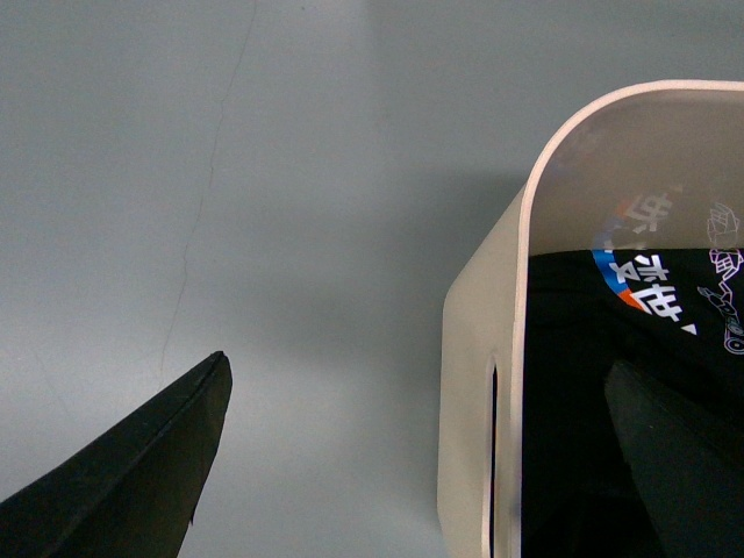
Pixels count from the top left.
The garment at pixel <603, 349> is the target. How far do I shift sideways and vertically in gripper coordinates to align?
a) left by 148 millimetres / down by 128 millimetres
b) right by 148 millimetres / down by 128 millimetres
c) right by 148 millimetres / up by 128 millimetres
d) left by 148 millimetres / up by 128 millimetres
b) right by 148 millimetres / down by 128 millimetres

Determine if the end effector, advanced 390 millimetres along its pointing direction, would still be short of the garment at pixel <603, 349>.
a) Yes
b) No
b) No

